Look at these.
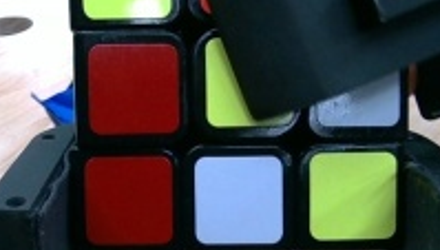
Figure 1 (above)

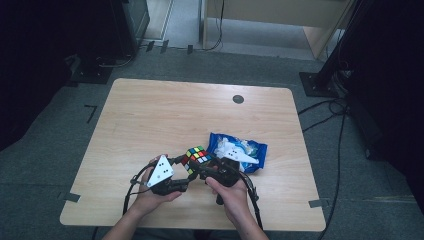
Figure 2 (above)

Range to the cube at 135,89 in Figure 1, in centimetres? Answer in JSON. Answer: {"result_cm": 7.9}
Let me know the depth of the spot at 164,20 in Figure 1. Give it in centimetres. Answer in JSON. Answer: {"result_cm": 8.1}
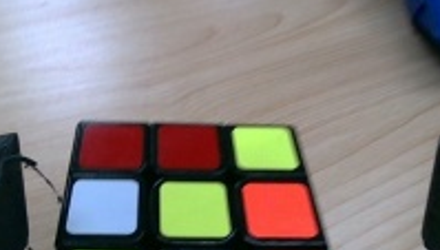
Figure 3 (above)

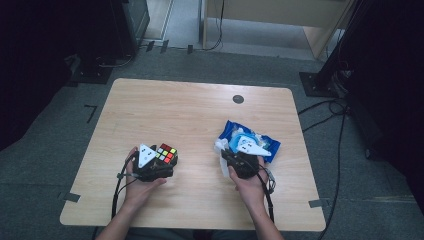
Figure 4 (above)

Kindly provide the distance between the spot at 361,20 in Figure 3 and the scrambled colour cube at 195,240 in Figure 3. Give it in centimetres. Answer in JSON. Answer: {"result_cm": 22.5}
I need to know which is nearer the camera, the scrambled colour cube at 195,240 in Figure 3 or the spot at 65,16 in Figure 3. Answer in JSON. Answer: {"result": "scrambled colour cube at 195,240 in Figure 3"}
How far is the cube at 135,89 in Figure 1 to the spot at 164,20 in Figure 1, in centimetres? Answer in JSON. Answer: {"result_cm": 1.3}
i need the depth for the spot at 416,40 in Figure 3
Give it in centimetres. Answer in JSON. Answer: {"result_cm": 27.5}
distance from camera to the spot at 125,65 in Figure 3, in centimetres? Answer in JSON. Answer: {"result_cm": 23.0}
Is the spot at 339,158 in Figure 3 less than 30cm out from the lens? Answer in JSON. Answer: {"result": true}
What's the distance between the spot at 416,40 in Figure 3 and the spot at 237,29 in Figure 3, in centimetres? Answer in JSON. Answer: {"result_cm": 9.9}
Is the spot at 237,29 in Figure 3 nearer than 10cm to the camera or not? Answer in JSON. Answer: {"result": false}
